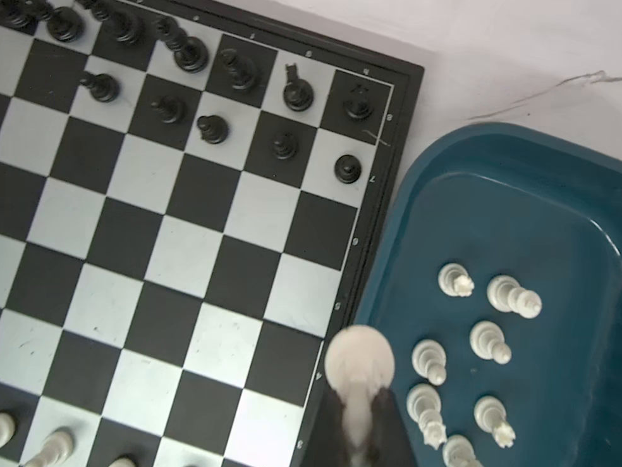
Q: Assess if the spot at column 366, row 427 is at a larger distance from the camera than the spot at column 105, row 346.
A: no
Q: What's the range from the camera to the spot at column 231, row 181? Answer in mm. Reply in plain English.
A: The distance between the lens and the spot at column 231, row 181 is 251 mm.
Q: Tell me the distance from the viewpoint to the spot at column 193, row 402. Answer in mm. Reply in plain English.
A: Along the camera's viewing axis, the spot at column 193, row 402 is 258 mm out.
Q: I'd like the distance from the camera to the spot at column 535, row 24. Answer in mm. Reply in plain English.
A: The spot at column 535, row 24 appears at a camera distance of 248 mm.
